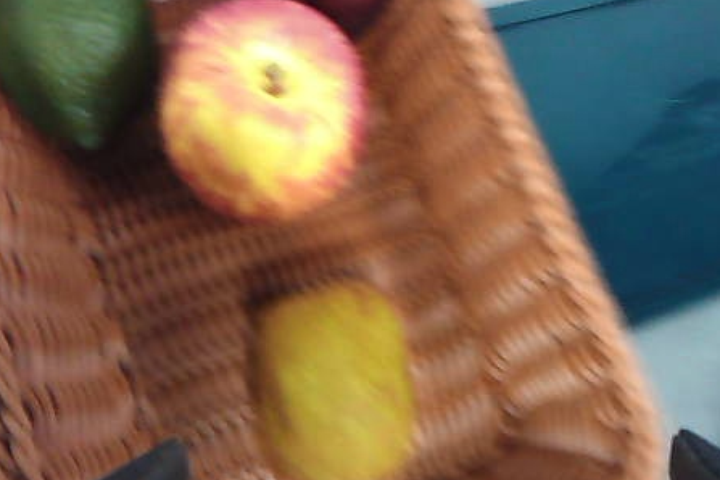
Which one, the green fruit at (65, 23) or the apple, is not the rightmost of the two?
Answer: the green fruit
For someone being photographed and looking back at this camera, is the green fruit at (65, 23) on their left or right?
Answer: right
Suppose the photo is turned upside down. Does the apple end up nearer the top than the green fruit at (65, 23)?
Answer: yes
Suppose a hand presses on the camera-view left side of the apple and shoves it sideways; will the apple go away from the gripper or toward the gripper?
Answer: toward the gripper
